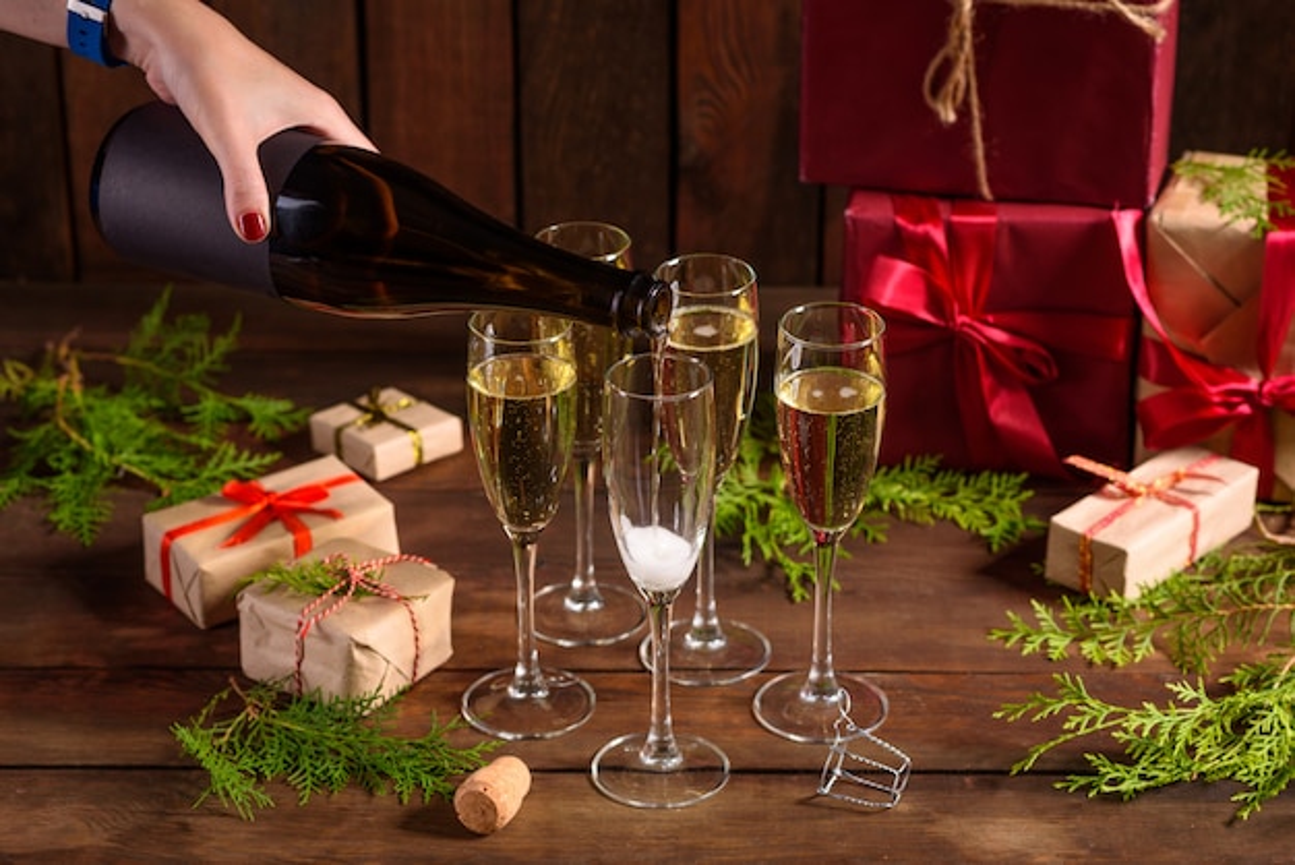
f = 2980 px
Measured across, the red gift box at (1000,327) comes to 0.20 m.
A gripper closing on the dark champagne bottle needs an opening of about 0.08 m.
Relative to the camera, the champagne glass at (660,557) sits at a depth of 1.40 m.
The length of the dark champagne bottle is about 0.29 m.
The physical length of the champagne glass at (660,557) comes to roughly 0.21 m.
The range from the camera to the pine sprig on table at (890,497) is 1.73 m.
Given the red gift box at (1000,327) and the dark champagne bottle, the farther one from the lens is the red gift box.
